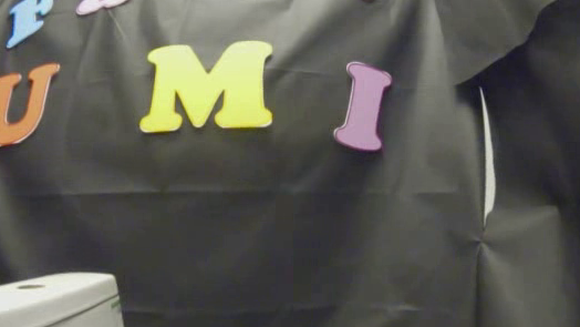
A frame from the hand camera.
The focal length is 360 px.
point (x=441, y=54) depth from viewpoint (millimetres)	1132
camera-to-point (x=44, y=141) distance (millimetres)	1068
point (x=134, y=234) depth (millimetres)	1033
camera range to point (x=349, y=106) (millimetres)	1128
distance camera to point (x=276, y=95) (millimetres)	1131
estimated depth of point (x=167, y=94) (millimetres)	1109
